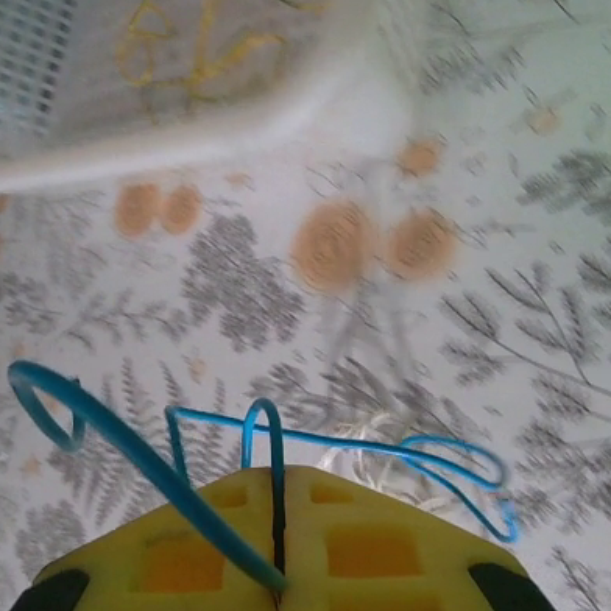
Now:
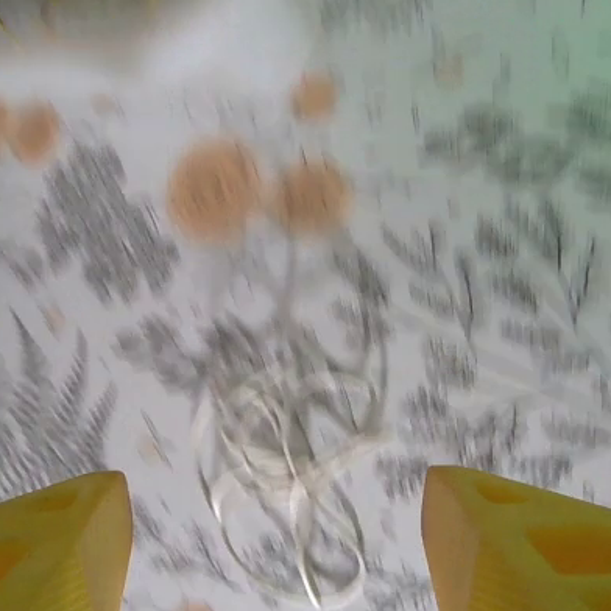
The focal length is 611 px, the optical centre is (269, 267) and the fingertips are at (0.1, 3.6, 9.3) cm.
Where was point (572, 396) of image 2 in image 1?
out of view
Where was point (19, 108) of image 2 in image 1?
[169, 191]
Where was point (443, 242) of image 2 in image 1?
[548, 279]
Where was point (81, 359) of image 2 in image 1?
[221, 404]
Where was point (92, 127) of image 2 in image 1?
[229, 201]
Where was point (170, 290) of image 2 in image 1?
[296, 338]
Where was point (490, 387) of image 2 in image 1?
[605, 420]
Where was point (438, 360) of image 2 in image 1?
[550, 395]
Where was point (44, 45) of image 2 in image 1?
[183, 128]
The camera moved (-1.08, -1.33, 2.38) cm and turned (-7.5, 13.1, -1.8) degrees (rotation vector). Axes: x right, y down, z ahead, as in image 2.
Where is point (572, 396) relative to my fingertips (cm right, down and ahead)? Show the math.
In image 1: out of view, so can't triangulate
Depth by eye ≈ 17.7 cm
Right of the camera = (x - centre x) · depth / focal length = (572 - 269) · 17.7 / 611 = 8.8 cm
Down from the camera = (y - centre y) · depth / focal length = (396 - 267) · 17.7 / 611 = 3.7 cm
Offset = (right, down, depth) - fingertips = (8.8, 3.7, 17.7) - (0.1, 3.6, 9.3) = (8.7, 0.1, 8.4) cm
Would the fingertips close on that exact spot? no
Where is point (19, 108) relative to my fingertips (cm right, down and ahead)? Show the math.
In image 1: (169, 191)
Lens distortion: small, but the parallax is too slight for a reliable depth
Depth by eye ≈ 29.6 cm
Right of the camera = (x - centre x) · depth / focal length = (19 - 269) · 29.6 / 611 = -12.1 cm
Down from the camera = (y - centre y) · depth / focal length = (108 - 267) · 29.6 / 611 = -7.7 cm
Offset = (right, down, depth) - fingertips = (-12.1, -7.7, 29.6) - (0.1, 3.6, 9.3) = (-12.2, -11.3, 20.3) cm
Would the fingertips close on that exact spot? no
